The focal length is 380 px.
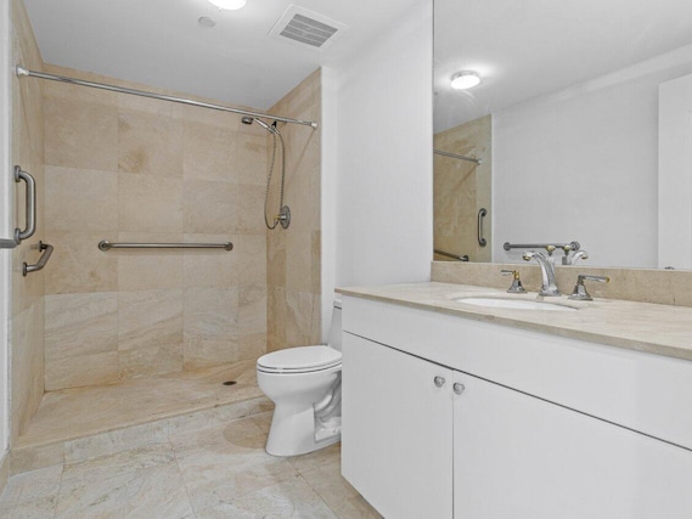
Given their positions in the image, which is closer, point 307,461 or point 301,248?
point 307,461

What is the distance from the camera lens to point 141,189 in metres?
2.78

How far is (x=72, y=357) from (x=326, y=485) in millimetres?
2007

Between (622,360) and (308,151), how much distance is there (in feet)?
7.54

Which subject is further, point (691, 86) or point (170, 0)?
point (170, 0)

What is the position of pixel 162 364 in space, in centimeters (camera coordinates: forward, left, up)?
(285, 137, -78)

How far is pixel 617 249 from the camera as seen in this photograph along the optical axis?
1.21 meters

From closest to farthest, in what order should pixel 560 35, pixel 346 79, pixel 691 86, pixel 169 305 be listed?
pixel 691 86 → pixel 560 35 → pixel 346 79 → pixel 169 305

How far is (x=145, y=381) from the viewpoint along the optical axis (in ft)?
8.81

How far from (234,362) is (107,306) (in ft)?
3.29

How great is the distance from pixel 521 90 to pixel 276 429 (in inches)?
73.5

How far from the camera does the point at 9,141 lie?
5.28 feet

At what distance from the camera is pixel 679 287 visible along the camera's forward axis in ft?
3.49

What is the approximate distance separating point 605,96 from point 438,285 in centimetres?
91

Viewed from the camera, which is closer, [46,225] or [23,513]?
[23,513]

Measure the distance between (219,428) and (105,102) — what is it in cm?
230

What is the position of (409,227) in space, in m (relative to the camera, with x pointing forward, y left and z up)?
(1.93, -0.32, 0.16)

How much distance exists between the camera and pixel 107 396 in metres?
2.37

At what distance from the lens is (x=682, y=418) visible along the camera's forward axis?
0.60m

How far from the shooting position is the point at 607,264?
4.03ft

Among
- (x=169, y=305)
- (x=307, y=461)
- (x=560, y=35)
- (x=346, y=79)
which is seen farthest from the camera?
(x=169, y=305)

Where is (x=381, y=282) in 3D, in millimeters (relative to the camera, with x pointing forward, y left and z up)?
(2091, -196, -128)

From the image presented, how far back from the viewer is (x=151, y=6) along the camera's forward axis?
74.5 inches
